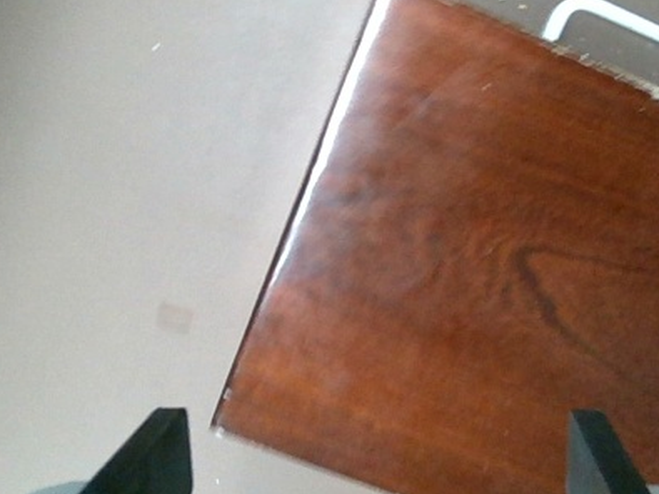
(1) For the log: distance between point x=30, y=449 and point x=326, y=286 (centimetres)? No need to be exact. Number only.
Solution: 44
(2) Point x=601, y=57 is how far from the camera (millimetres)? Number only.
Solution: 483
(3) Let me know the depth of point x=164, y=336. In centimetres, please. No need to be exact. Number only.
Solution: 59
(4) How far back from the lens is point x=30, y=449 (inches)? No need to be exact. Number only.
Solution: 25
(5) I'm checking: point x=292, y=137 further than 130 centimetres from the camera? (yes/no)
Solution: no
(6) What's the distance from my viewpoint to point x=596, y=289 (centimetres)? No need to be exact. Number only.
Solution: 32
